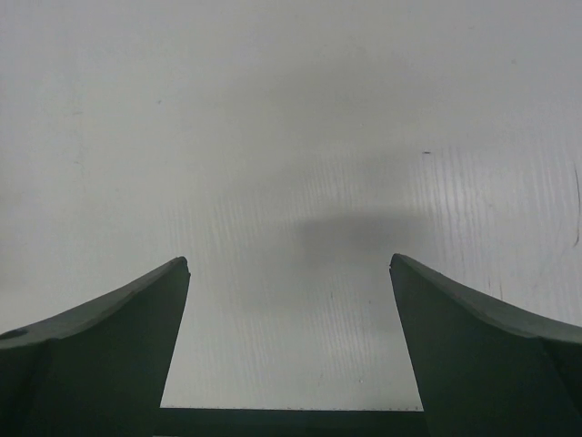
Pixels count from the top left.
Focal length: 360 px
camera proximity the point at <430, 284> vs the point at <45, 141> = point at <430, 284>
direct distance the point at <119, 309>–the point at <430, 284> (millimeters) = 89
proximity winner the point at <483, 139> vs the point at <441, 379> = point at <441, 379>
